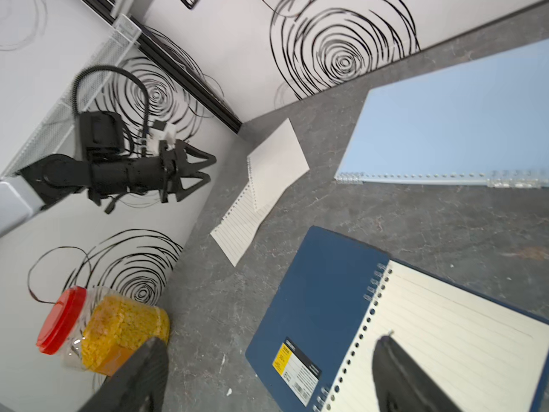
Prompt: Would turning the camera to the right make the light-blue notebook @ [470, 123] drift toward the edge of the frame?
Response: no

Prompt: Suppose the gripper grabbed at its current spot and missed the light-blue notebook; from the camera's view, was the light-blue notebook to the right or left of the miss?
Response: right

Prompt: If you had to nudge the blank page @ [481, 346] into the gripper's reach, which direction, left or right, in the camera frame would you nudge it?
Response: left

